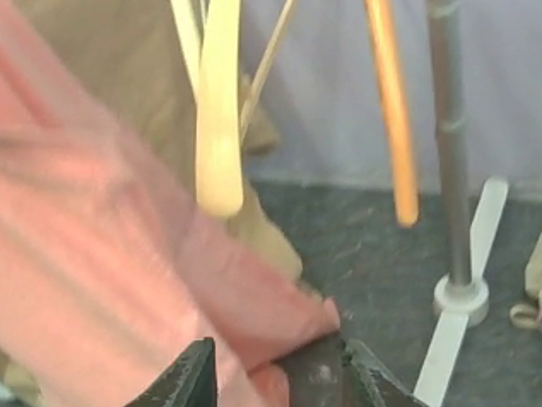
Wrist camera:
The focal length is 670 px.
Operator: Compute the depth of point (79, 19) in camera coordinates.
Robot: 63.1 centimetres.
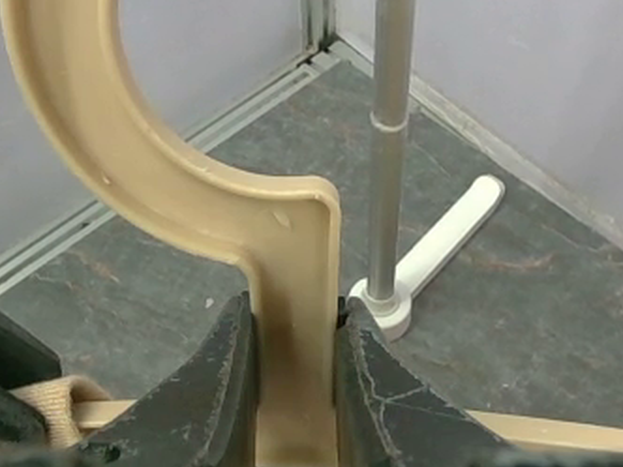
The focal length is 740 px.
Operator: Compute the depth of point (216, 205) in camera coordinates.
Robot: 12.0 centimetres.
